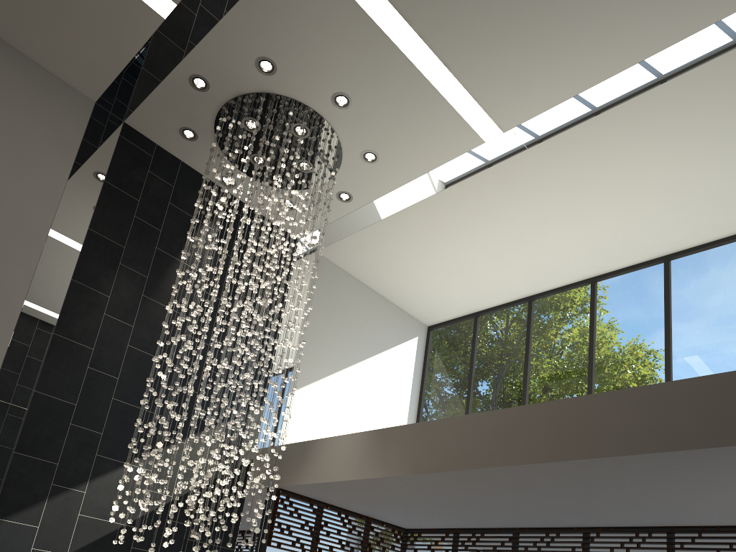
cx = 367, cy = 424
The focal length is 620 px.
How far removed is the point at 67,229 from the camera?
18.9 ft

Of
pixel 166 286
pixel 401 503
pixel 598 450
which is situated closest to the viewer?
pixel 598 450

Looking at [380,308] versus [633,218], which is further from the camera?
[380,308]

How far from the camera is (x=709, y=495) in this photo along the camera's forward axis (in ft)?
16.0

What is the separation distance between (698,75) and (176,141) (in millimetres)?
4880

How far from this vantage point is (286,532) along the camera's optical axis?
710 cm

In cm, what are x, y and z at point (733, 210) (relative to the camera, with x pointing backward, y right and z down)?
(-626, 369, -217)

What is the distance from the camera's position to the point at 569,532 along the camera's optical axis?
6.76 metres

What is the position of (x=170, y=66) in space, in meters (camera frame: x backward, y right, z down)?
(-5.56, -1.77, -3.22)

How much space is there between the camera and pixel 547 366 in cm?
776

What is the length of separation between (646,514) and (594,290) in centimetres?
312

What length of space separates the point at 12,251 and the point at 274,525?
3.64 m

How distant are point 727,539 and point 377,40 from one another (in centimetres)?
532

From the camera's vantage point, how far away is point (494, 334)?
8548 mm

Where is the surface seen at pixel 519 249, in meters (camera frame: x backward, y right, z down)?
(-7.36, 1.80, -2.09)

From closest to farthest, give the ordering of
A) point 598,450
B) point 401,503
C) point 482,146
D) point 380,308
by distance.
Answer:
1. point 598,450
2. point 482,146
3. point 401,503
4. point 380,308

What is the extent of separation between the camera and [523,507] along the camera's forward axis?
6.17 metres

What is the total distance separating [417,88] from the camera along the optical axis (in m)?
5.41

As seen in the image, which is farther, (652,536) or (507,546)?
(507,546)

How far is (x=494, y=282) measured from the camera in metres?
8.11

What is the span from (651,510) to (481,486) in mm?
1533

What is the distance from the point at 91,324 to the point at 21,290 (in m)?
0.64
